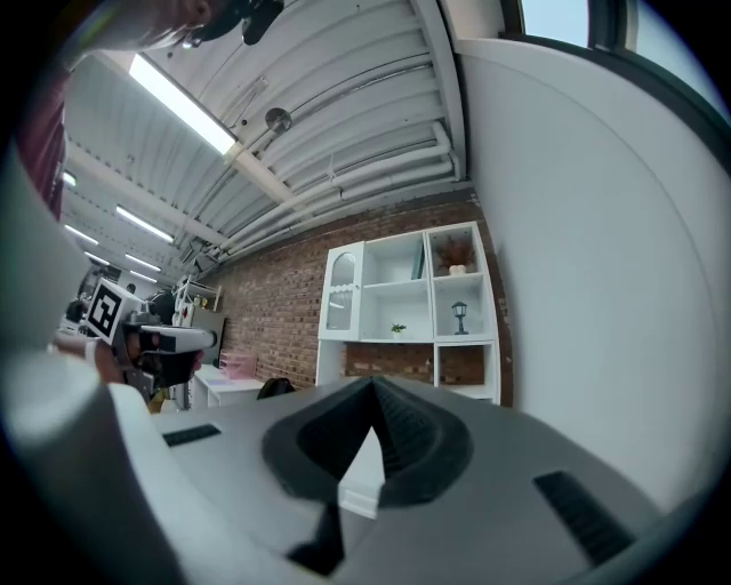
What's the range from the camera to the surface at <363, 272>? 1.09 metres.
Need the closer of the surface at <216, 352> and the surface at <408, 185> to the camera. The surface at <408, 185>.
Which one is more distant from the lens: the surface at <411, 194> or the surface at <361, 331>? The surface at <411, 194>.
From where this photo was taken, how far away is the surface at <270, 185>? 1.62 metres.
